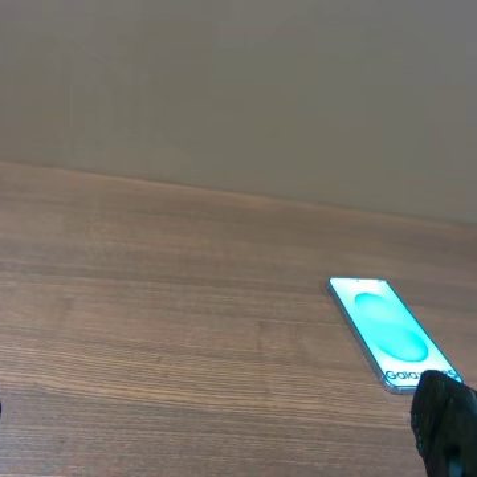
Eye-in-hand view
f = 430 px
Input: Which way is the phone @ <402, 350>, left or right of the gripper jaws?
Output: Hmm, right.
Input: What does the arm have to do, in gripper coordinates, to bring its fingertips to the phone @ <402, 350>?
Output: The gripper should go 16.5 centimeters right, 17.8 centimeters down and 22.2 centimeters forward.
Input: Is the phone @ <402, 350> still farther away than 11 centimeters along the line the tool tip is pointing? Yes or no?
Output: yes
